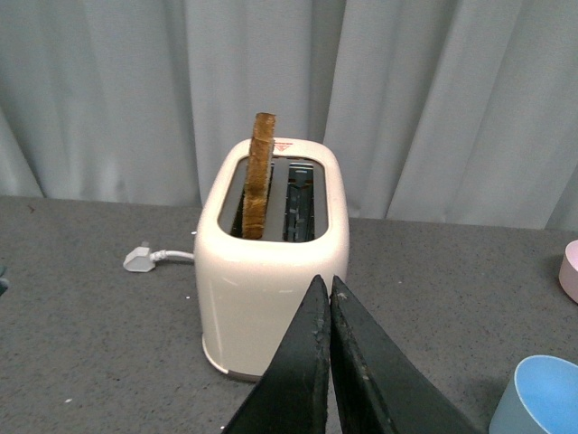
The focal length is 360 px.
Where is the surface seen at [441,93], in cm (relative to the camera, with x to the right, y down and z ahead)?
(19.4, -16.4, 45.6)

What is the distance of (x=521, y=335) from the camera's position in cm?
41.8

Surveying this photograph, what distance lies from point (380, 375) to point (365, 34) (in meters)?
0.447

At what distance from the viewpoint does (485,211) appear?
22.86 inches

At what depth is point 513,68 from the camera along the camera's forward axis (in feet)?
1.482

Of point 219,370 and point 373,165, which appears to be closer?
point 219,370

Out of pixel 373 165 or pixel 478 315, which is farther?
pixel 373 165

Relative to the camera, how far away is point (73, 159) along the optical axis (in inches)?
22.86

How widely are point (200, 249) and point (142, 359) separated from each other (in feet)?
0.558

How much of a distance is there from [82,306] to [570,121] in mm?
671

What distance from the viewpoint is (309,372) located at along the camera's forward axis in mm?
65

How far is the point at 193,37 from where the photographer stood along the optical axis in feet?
1.480

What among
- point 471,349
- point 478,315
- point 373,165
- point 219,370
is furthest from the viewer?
point 373,165

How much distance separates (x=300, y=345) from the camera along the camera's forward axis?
2.80 inches

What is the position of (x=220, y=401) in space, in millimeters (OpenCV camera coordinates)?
(-63, 168, 335)

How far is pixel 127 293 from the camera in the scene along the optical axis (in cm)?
44.1

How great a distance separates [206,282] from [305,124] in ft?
1.012

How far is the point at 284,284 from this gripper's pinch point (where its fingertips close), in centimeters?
17.0

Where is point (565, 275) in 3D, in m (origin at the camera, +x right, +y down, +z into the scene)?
(0.369, 0.070, 0.475)

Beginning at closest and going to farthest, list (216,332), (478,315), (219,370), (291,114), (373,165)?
(216,332)
(219,370)
(478,315)
(291,114)
(373,165)

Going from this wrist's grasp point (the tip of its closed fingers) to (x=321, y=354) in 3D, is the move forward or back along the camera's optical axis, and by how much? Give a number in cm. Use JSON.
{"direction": "back", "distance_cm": 3.2}

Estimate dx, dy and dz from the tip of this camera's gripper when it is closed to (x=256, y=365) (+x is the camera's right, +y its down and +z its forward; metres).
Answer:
(-0.040, 0.111, 0.224)

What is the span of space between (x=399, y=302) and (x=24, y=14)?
603 millimetres

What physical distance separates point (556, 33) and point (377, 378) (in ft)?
1.762

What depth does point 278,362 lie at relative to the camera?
2.64 inches

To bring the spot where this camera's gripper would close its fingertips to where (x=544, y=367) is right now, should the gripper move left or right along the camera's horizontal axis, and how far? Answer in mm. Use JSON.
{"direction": "right", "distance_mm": 201}

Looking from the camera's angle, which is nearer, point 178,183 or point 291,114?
point 291,114
